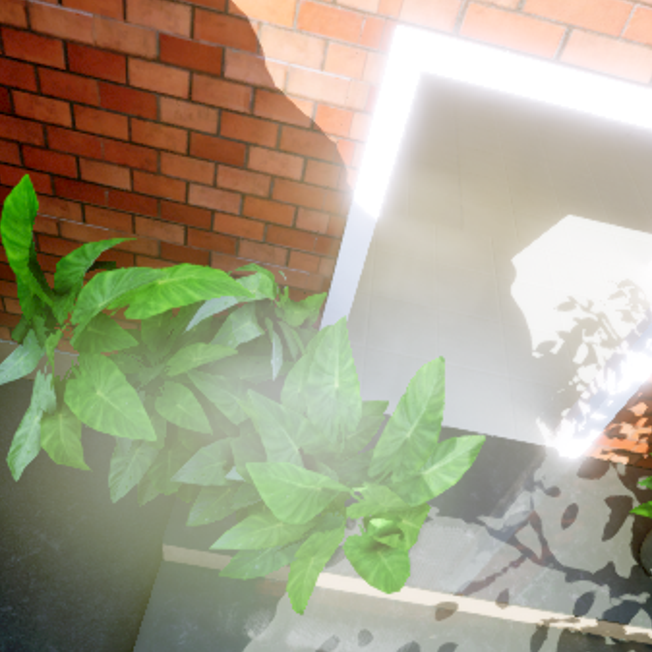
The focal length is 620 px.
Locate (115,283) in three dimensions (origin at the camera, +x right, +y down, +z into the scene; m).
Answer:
(-0.58, -0.12, 1.76)

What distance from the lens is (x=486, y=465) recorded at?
144 inches

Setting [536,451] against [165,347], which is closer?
[165,347]

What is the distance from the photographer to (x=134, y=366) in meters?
2.29

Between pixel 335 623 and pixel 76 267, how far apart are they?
7.06 feet

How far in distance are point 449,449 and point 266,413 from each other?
599 mm

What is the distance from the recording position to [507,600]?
123 inches

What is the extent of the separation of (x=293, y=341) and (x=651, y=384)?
211 cm

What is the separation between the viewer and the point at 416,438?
5.67 feet

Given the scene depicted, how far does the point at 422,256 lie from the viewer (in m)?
4.91

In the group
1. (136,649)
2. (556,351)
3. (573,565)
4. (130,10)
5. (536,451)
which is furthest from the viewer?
(556,351)

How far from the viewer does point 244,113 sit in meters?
2.46

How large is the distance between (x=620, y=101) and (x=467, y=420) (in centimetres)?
219

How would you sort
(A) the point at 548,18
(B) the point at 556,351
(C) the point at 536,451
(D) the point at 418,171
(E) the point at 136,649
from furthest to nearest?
1. (D) the point at 418,171
2. (B) the point at 556,351
3. (C) the point at 536,451
4. (E) the point at 136,649
5. (A) the point at 548,18

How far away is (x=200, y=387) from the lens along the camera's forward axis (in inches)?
87.4

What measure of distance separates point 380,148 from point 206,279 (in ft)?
3.04

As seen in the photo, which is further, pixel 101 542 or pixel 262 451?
pixel 101 542

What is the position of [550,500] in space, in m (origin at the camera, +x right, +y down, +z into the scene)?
(1.31, 1.00, 3.57)

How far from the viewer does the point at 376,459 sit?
1.73 metres

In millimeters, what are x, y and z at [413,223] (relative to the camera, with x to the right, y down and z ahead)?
(750, -879, 5189)

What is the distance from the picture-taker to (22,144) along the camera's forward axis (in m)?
2.70

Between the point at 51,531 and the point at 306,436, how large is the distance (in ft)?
7.36

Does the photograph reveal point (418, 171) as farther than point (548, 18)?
Yes
